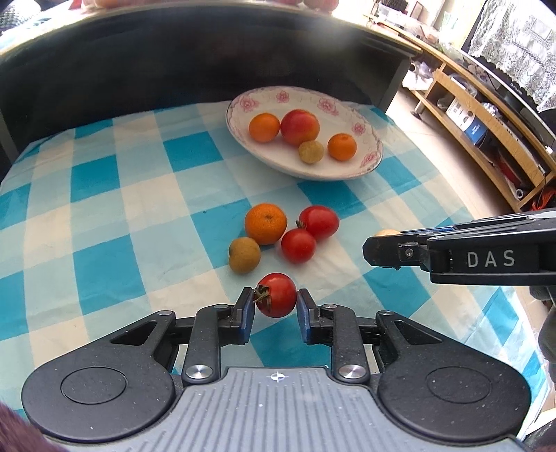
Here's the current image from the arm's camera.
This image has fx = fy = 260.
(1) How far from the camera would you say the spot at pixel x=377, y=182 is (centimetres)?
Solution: 28.8
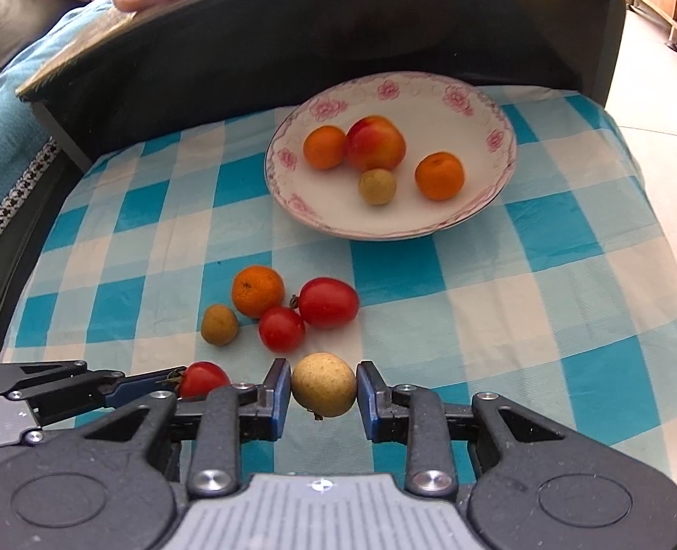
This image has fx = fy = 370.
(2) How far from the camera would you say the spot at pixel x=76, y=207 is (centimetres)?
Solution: 35.2
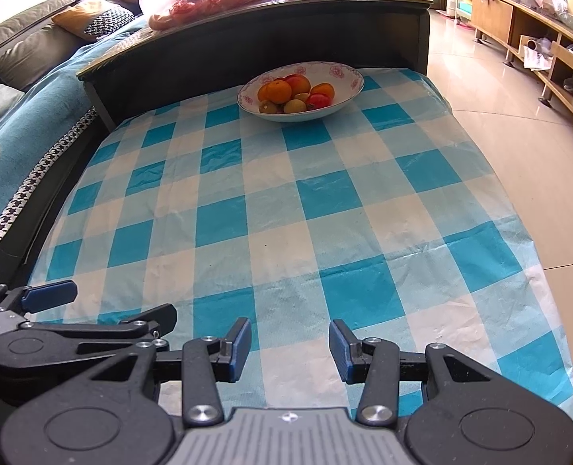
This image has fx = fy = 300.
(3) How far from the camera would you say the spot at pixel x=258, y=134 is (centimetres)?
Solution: 38.6
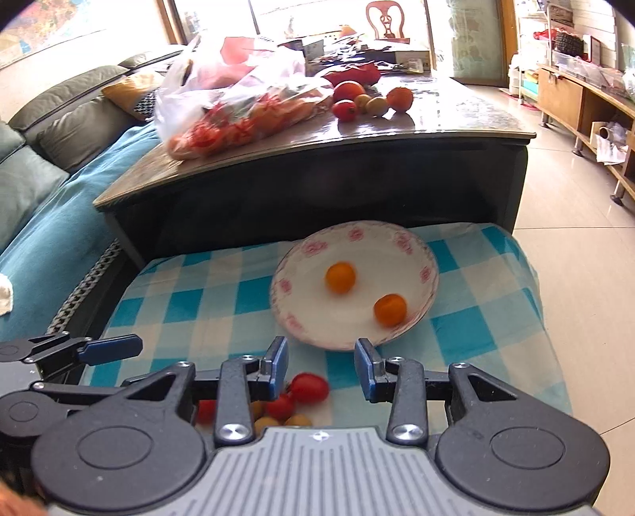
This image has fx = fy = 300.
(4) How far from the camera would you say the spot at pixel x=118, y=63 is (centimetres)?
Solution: 107.9
